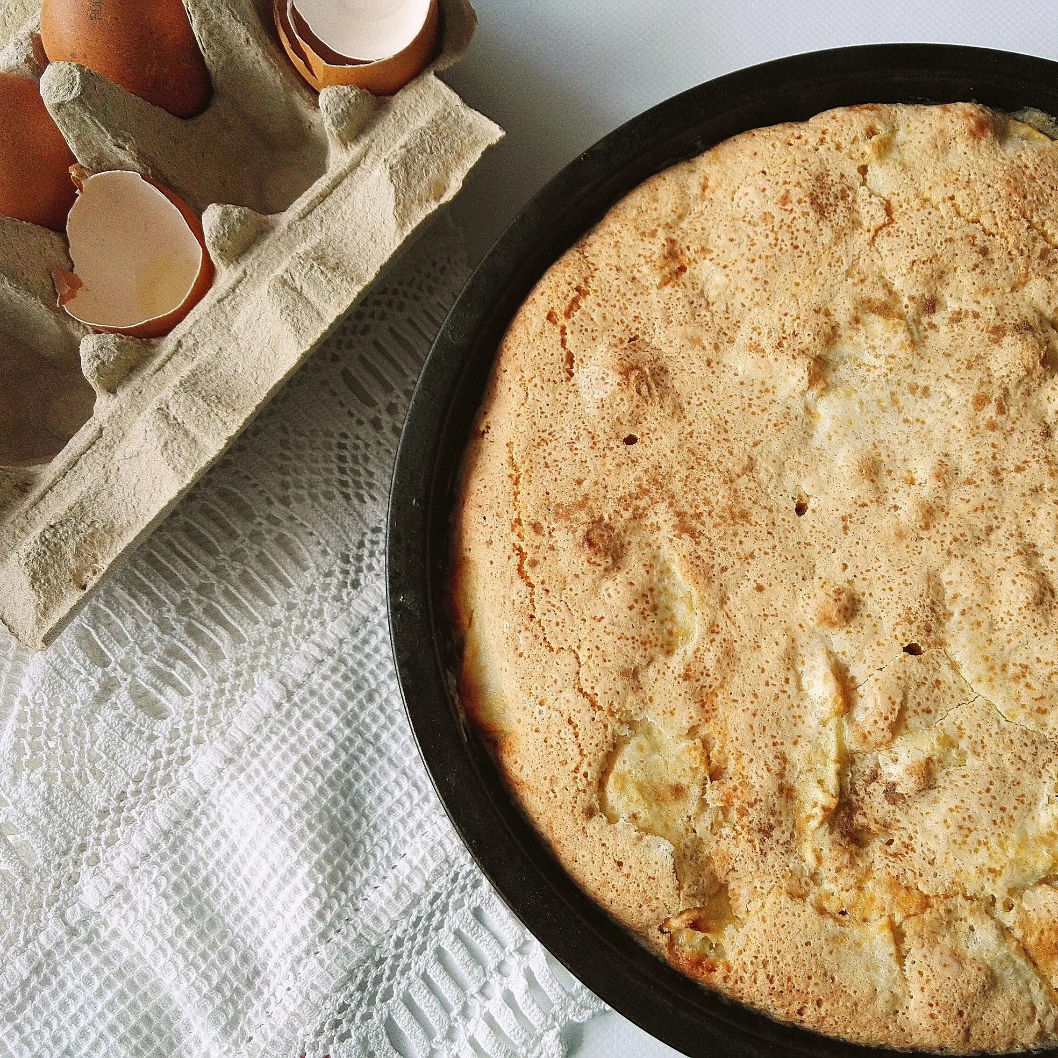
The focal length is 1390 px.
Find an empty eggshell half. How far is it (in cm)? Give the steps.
Position in the image: (132, 257)
Edges: (115, 171), (148, 337)
Span in the image = sqrt((148 - 115)^2 + (337 - 171)^2) = 169 px
Actual span: about 4.4 cm
Depth = focal length * actual span / span in the image = 1390 * 4.4 / 169 = 36.2 cm
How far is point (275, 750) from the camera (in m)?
0.371
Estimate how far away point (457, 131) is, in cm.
34.5
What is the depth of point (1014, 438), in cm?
31.8
